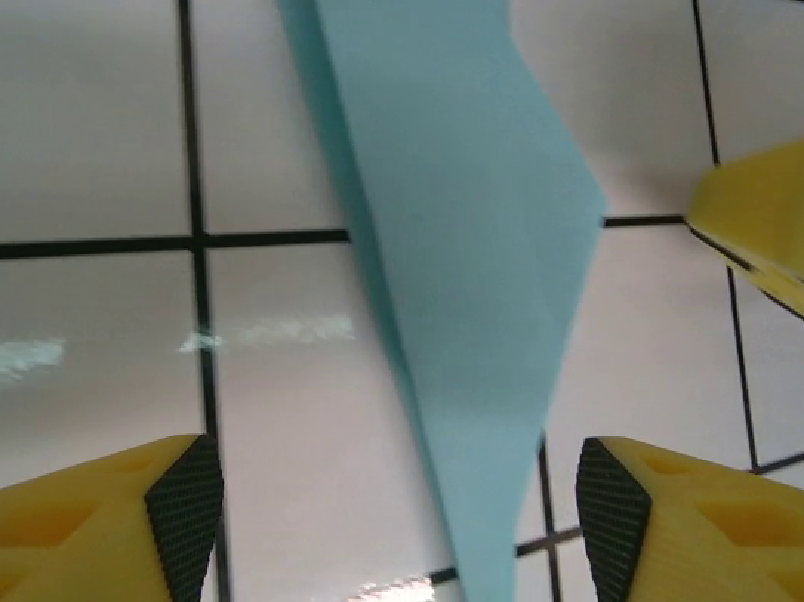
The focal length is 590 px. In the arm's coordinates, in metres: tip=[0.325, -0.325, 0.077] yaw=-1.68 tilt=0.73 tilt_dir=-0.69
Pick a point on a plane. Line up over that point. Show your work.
Plane: at (455, 232)
Spot straight below the gripper: (284, 410)
Error right in the picture ≈ 0.052 m
Error up in the picture ≈ 0.051 m
Picture right, in the arm's axes = (cos(yaw), sin(yaw)) = (cos(-1.68), sin(-1.68)) = (-0.109, -0.994)
Picture up, in the arm's axes = (-sin(yaw), cos(yaw)) = (0.994, -0.109)
Move = error right × picture right + error up × picture up = 0.052 × (-0.109, -0.994) + 0.051 × (0.994, -0.109) = (0.045, -0.057) m
New position = tip + move = (0.325, -0.325) + (0.045, -0.057) = (0.370, -0.382) m
Distance to move = √(0.045² + (-0.057)²) = 0.073 m
Lined up before the move (within 0.02 m)? 0.073 ≥ 0.02, so no
